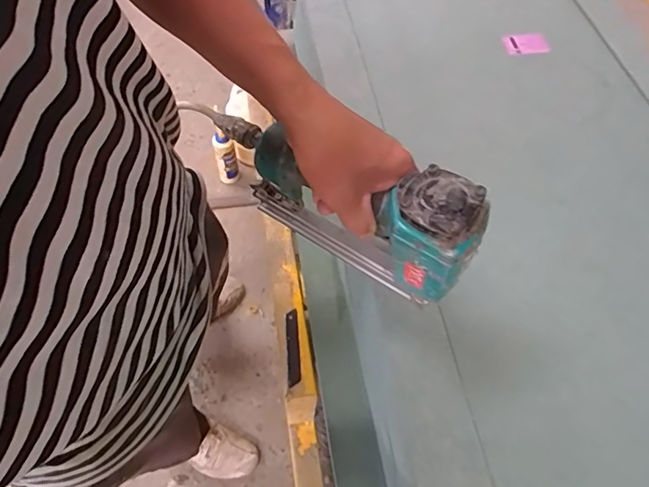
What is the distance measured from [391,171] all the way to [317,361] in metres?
0.355

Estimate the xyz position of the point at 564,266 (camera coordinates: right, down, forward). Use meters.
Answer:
(0.250, 0.023, 0.529)

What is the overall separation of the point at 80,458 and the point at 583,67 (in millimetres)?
755

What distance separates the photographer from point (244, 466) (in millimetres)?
1091

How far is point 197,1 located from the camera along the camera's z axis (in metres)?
0.322

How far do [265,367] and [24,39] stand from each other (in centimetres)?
112.9

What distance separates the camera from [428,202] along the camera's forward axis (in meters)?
0.339

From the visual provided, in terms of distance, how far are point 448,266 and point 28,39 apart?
0.905ft

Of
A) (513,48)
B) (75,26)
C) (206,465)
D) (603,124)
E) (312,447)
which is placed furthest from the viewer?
(206,465)

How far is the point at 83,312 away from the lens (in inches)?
10.04

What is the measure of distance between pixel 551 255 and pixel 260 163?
0.328 m

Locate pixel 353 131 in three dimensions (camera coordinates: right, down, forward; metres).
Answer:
(0.021, -0.083, 0.356)

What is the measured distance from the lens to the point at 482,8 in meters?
0.737

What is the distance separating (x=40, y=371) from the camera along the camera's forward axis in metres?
0.236

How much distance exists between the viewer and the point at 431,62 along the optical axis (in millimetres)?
695

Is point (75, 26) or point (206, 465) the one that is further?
point (206, 465)

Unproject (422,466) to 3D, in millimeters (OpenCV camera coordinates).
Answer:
(81, 185, 430)

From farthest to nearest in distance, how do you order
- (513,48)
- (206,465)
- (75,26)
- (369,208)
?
(206,465) → (513,48) → (369,208) → (75,26)

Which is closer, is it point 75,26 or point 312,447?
point 75,26

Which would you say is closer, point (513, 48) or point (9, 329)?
point (9, 329)

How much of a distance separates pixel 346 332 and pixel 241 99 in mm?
932

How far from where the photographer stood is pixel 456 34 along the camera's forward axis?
2.338 feet

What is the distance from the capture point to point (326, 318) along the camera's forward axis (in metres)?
0.659
